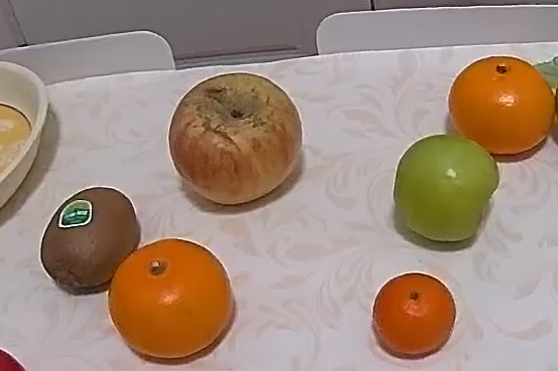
For grasp planning: is the width of the apple less than 0.04 meters? Return a boolean. false
Is the apple to the right of the kiwi or to the left of it, in the image? right
If the robot picked up the apple, which way would it have to carry it in the image to reach the kiwi, down or up? down
Which way, right or left, should the big orange at pixel x=169, y=299 be shifted to be centred horizontally in the image? right
To bring the kiwi over to the big orange at pixel x=169, y=299, does the robot need to move it down or up in the image? down
